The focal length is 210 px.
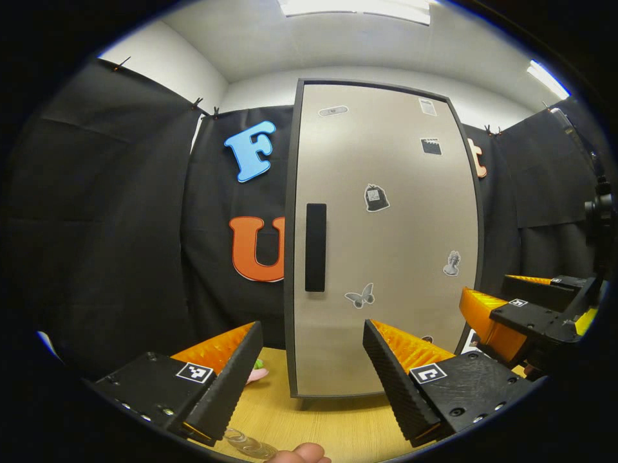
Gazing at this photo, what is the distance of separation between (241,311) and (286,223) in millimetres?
611

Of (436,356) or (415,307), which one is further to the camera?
(415,307)

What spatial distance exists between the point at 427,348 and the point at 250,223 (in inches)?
29.67

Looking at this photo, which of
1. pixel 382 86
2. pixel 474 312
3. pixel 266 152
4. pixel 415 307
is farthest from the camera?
pixel 266 152

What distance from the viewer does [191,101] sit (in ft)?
2.288

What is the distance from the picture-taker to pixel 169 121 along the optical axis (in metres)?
0.625

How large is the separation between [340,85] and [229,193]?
25.44 inches

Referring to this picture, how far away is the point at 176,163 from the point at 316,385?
3.261 ft

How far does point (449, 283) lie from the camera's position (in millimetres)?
270

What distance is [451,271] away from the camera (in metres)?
0.271

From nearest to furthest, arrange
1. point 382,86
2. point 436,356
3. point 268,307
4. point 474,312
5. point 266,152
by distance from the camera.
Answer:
1. point 436,356
2. point 474,312
3. point 382,86
4. point 268,307
5. point 266,152

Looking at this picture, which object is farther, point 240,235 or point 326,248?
point 240,235

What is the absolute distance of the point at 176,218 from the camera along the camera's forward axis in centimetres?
74.4

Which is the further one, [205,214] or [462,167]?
[205,214]

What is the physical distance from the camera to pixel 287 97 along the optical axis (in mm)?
870

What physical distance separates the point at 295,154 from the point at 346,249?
0.187m

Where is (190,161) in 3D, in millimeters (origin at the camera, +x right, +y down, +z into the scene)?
(-570, -379, 818)

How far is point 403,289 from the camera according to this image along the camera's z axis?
0.909 ft

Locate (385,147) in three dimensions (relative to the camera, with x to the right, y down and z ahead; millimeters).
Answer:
(125, -158, 297)

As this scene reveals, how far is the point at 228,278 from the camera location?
750 mm

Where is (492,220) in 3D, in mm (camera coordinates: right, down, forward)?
(836, -61, 665)

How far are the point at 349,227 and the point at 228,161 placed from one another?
77.2cm

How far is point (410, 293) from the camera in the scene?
0.904 feet
